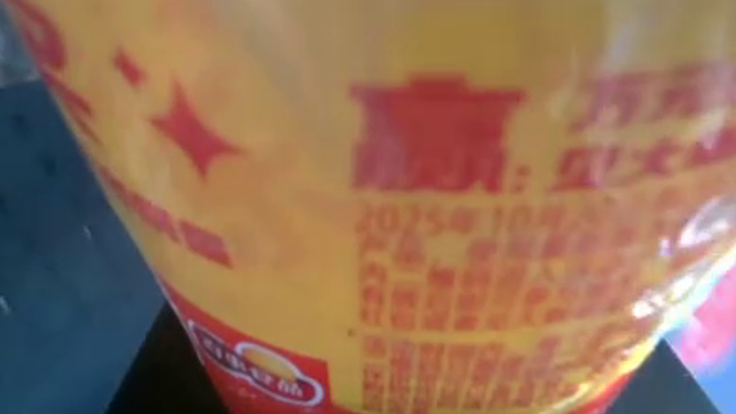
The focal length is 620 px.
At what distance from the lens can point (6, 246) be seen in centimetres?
25.9

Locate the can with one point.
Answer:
(447, 188)

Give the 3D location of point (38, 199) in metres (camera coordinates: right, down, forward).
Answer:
(-0.146, -0.003, 0.263)

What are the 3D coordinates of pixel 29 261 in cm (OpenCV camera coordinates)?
(-15.5, 2.5, 27.2)

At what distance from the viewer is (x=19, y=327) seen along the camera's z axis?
28.1 centimetres

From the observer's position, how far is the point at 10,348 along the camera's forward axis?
0.924ft

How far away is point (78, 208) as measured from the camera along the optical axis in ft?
0.930

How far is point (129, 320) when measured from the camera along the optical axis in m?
0.338

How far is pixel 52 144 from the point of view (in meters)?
0.258

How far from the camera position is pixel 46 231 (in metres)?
0.273

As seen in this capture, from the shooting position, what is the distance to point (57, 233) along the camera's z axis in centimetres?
27.9
